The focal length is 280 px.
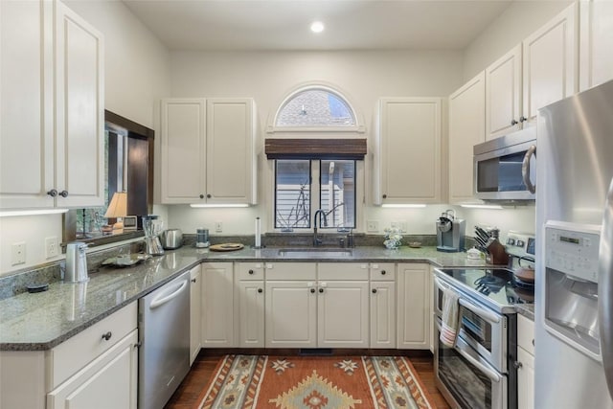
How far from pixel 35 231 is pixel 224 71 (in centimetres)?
226

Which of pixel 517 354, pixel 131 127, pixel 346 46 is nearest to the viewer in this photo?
pixel 517 354

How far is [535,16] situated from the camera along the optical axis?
6.86 ft

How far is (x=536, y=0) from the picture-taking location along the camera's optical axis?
207 cm

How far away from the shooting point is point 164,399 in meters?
1.79

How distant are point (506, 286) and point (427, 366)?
3.73 feet

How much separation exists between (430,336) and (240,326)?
164 centimetres

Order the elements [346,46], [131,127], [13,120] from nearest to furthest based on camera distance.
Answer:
1. [13,120]
2. [131,127]
3. [346,46]

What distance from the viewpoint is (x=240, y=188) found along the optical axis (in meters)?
2.74

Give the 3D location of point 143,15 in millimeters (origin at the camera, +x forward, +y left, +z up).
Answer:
(2479, 1423, 1644)

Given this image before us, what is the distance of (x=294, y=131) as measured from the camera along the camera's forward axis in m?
3.07

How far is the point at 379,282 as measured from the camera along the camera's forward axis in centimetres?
247

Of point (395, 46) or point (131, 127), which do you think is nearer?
point (131, 127)

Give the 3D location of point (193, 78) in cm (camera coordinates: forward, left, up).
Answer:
(308, 122, 137)

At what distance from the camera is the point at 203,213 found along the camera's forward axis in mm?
3059

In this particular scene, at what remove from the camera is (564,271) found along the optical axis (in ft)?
3.20

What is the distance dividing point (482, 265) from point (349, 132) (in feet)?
5.81

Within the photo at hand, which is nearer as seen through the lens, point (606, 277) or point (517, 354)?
point (606, 277)

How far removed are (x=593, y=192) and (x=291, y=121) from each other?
103 inches

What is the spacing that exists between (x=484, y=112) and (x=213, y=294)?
103 inches

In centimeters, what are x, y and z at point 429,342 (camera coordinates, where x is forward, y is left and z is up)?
(245, -106, -119)

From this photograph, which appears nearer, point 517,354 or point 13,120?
point 13,120

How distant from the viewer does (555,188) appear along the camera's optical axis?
1036 millimetres
